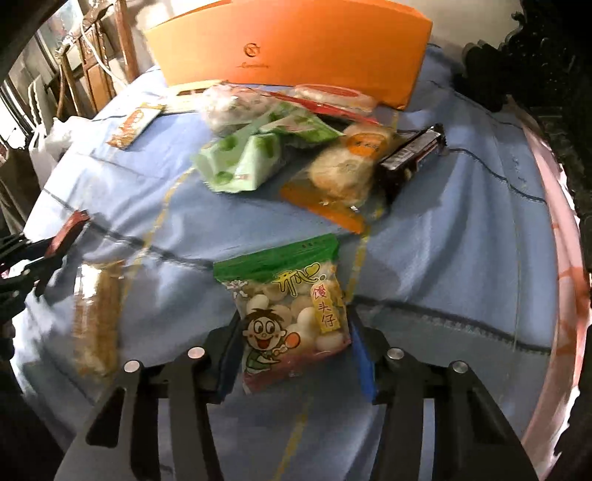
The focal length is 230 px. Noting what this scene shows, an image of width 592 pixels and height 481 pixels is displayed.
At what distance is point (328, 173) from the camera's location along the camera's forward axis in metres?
0.139

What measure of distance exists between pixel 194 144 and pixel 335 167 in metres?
0.140

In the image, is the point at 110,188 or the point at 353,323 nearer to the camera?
the point at 353,323

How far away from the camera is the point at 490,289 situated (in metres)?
0.125

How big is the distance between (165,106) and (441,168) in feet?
1.031

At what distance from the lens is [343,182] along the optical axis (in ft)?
0.447

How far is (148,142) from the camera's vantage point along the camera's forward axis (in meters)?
0.195

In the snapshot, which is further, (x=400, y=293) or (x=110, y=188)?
(x=110, y=188)

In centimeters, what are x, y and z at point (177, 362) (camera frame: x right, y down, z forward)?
(-4.4, 4.1, 6.8)

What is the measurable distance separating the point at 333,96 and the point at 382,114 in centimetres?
6.8

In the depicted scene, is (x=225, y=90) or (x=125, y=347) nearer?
(x=125, y=347)

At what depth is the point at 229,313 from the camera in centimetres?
13.1

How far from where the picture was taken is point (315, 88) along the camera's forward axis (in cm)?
15.9

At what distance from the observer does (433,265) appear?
0.443 feet

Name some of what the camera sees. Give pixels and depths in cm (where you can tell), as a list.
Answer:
- orange box (288, 51)
- dark bar (410, 155): 14.5 cm
- bun pack (344, 171): 13.8 cm
- green packet (240, 159)

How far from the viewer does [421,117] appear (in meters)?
0.190

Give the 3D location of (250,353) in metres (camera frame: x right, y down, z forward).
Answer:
(-0.024, 0.052, 0.106)

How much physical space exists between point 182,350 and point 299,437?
0.090m
